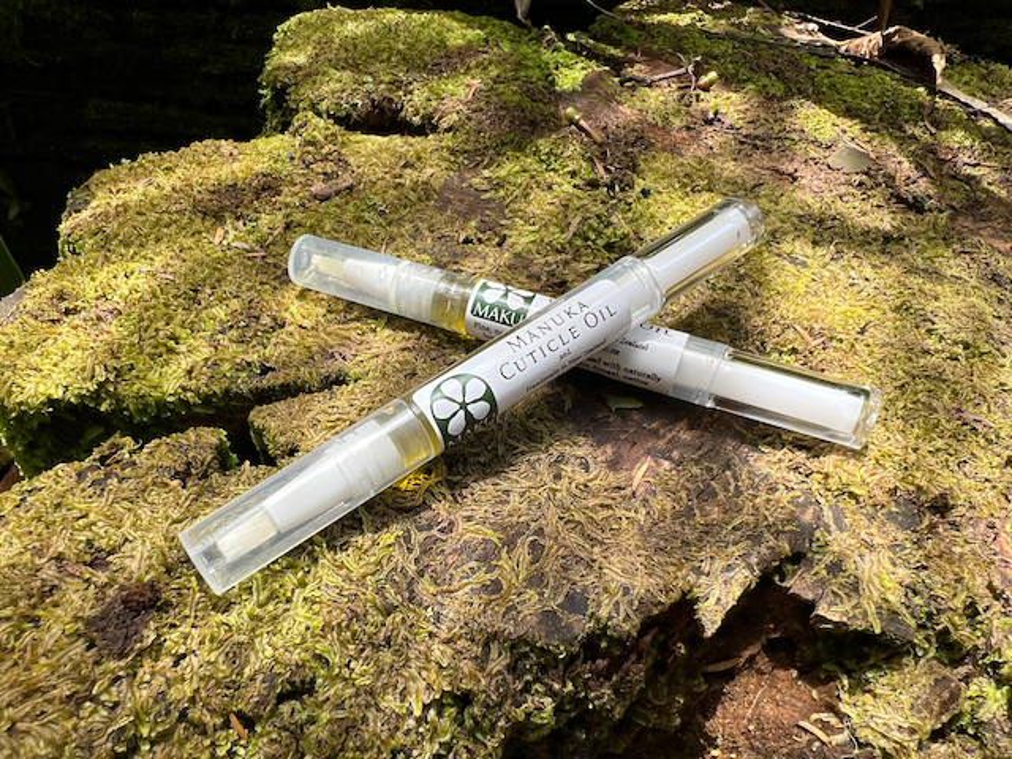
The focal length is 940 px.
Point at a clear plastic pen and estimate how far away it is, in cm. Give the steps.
Location: (615, 359)
Edge pixels: (293, 255), (872, 421)
Size in the image = sqrt((872 - 293)**2 + (421 - 255)**2) = 602 px
True size ~ 12.9 cm
Distance = focal length * true size / size in the image = 940 * 12.9 / 602 = 20.1 cm
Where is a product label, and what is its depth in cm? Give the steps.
Location: (524, 359)
Edge pixels: (429, 419), (625, 296)
Size in the image = sqrt((625 - 429)**2 + (419 - 296)**2) = 231 px
True size ~ 4.7 cm
Distance = focal length * true size / size in the image = 940 * 4.7 / 231 = 19.1 cm
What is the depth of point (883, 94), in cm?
29.7
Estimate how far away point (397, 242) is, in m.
0.23
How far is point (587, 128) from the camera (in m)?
0.26
